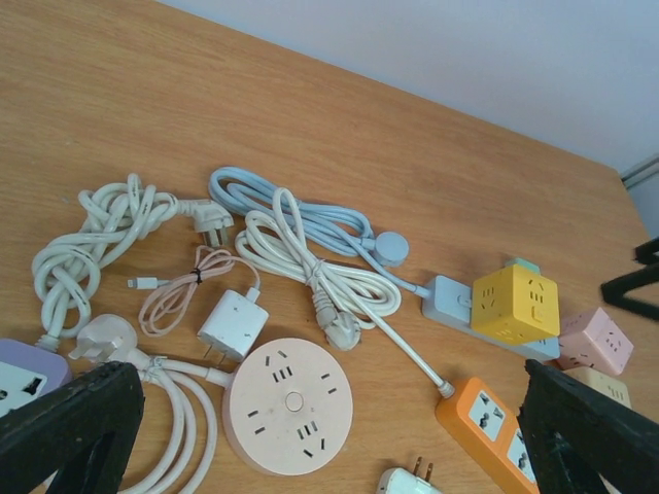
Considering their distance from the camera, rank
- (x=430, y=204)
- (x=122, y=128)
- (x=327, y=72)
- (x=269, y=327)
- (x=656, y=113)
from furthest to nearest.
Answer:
(x=656, y=113) > (x=327, y=72) > (x=430, y=204) > (x=122, y=128) > (x=269, y=327)

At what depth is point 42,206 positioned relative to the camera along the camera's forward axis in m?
0.328

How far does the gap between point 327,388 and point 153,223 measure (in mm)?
195

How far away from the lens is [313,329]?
0.376m

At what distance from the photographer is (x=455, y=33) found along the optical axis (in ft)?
1.814

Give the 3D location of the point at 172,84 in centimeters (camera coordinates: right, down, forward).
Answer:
(-17.0, -17.6, 44.4)

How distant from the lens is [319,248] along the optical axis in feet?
1.385

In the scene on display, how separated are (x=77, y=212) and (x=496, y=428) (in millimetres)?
419

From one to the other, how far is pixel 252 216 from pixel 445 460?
285 mm

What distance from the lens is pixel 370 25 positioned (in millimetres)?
540

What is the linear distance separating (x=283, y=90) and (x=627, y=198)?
2.301 ft

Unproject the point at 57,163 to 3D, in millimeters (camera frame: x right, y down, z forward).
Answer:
(-236, -71, 350)

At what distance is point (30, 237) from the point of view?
0.314 meters

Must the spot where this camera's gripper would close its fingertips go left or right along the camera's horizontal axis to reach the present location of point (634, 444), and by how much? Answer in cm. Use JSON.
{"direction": "right", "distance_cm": 4.6}

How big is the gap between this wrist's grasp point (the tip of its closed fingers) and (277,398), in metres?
0.230

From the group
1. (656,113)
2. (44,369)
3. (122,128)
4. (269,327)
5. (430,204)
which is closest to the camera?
(44,369)

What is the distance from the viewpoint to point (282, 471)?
0.931 ft

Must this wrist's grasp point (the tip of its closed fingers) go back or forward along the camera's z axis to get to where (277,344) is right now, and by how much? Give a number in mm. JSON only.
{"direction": "forward", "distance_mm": 231}

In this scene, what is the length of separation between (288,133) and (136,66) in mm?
180

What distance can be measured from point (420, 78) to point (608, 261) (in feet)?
1.369

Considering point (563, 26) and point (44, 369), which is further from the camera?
point (563, 26)

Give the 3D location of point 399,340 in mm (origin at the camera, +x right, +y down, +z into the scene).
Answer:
(71, 94, 392)

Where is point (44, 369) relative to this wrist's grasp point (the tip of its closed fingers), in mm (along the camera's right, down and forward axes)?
(-180, 46, 158)

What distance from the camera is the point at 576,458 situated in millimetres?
79

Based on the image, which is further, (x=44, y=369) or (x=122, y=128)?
(x=122, y=128)

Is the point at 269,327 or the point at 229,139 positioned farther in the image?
the point at 229,139

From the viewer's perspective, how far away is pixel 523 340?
1.330ft
